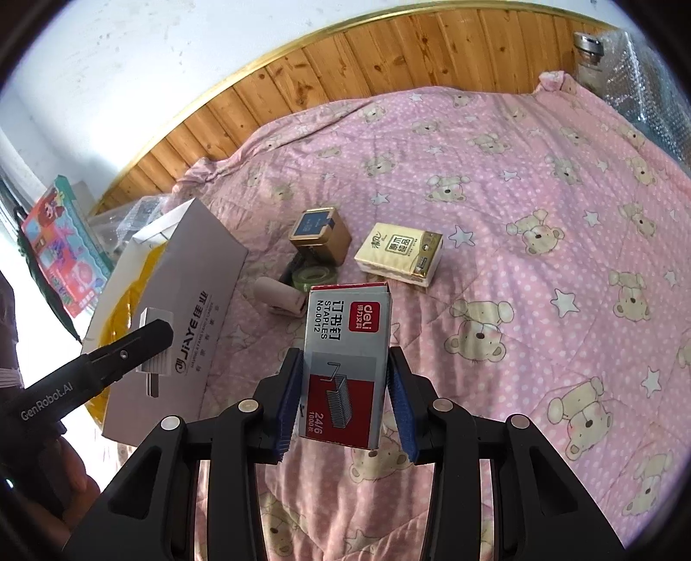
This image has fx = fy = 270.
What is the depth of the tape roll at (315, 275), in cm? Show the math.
Actual size ≈ 4.7 cm
Edges: (292, 281), (336, 275)
Size in pixels = sqrt((336 - 292)^2 + (281 - 275)^2) = 44 px
Distance = focal length * actual size / size in pixels = 270 * 4.7 / 44 = 28.8 cm
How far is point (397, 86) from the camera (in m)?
0.43
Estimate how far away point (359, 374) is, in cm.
10.4
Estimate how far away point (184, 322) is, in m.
0.27
